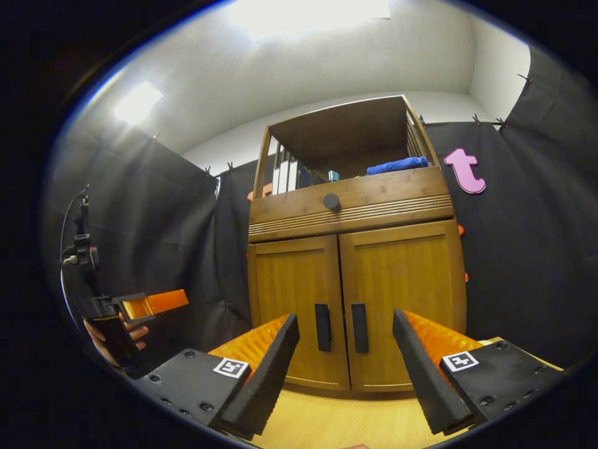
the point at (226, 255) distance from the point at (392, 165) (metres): 1.15
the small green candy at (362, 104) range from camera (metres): no small green candy in view
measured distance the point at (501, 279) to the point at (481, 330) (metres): 0.31
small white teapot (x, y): small white teapot not visible
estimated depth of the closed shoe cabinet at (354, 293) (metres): 0.43
